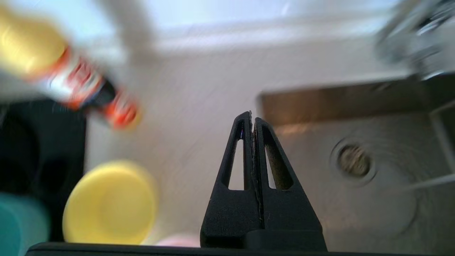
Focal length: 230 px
Measured from the camera, the orange-labelled bottle is 200 mm away.
Between the drain at x=353, y=160 and the yellow bowl, the object deeper in the scene is the drain.
The physical width of the drain at x=353, y=160 comes out to 83 mm.
